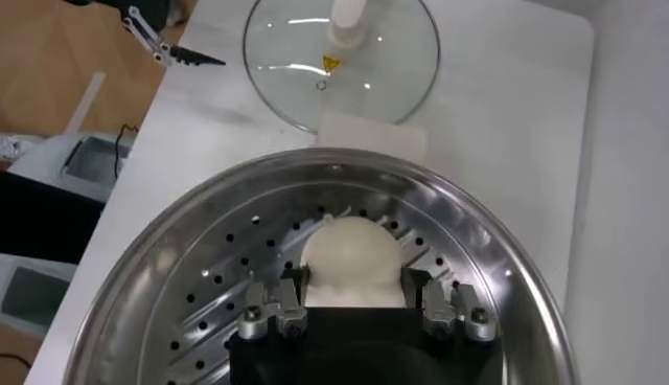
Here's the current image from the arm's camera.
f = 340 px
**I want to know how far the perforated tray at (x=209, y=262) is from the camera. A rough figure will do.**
~26 centimeters

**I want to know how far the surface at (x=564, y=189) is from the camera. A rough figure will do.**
~47 centimeters

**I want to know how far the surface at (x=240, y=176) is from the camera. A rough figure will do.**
~25 centimeters

